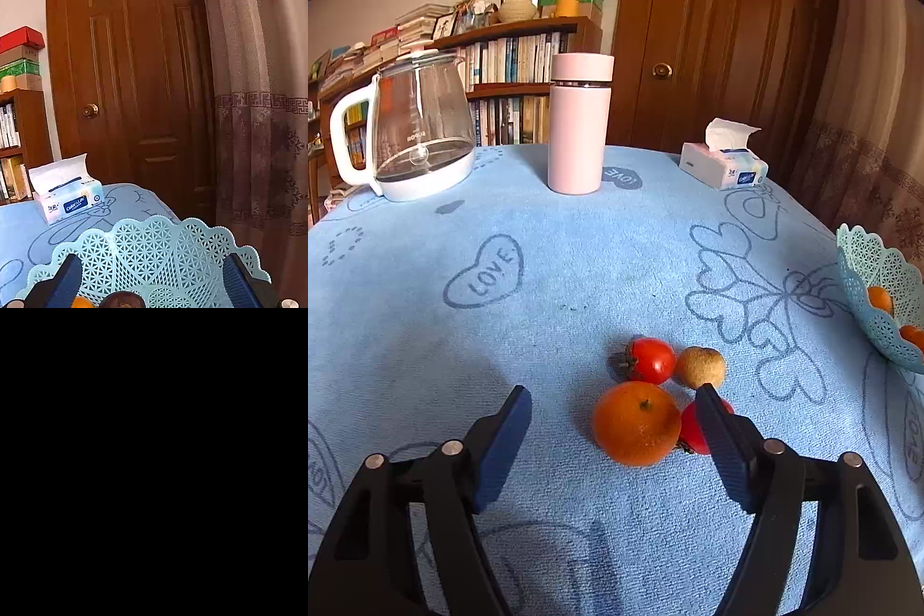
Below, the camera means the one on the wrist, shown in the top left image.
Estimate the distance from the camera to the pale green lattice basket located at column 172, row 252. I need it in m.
0.251 meters
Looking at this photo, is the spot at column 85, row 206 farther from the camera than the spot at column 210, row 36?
Nope
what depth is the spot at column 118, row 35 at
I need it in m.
1.085 meters
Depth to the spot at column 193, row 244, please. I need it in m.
0.244 meters
